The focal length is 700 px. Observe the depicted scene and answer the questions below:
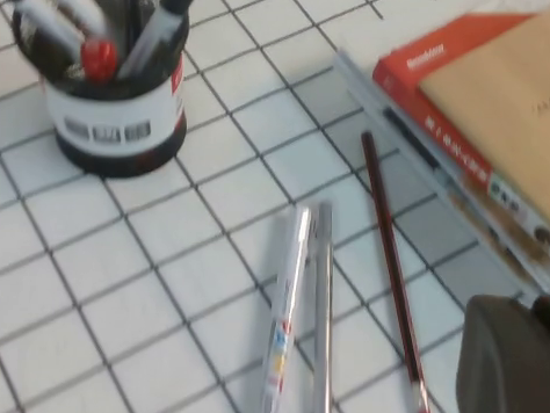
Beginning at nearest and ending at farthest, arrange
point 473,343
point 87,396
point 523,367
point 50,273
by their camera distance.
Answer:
point 523,367 < point 473,343 < point 87,396 < point 50,273

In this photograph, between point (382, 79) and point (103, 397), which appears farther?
point (382, 79)

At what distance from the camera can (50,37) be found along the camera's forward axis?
0.355m

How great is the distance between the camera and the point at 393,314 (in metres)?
0.405

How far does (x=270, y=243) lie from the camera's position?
1.384ft

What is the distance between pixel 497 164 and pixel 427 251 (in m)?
0.071

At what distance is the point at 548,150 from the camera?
38.9cm

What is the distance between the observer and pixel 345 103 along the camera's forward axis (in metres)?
0.478

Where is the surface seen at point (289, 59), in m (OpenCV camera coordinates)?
(0.010, -0.103, 0.493)

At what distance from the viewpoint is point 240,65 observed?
48.8cm

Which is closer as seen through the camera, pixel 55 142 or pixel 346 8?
pixel 55 142

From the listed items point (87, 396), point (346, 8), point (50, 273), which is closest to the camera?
point (87, 396)

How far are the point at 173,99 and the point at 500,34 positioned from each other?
0.202m

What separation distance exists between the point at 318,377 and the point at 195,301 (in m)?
0.081

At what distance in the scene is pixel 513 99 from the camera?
0.405 m

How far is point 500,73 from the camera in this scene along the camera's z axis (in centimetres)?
41.4

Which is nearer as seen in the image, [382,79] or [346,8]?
[382,79]

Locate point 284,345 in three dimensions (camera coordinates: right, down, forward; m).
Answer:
(0.005, 0.075, 0.382)

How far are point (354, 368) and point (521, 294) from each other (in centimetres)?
11.2

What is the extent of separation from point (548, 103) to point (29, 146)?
0.312 metres

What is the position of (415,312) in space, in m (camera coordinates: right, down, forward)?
(0.081, 0.061, 0.408)

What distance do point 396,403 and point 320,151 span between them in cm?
16.5

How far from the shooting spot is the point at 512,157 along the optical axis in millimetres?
386
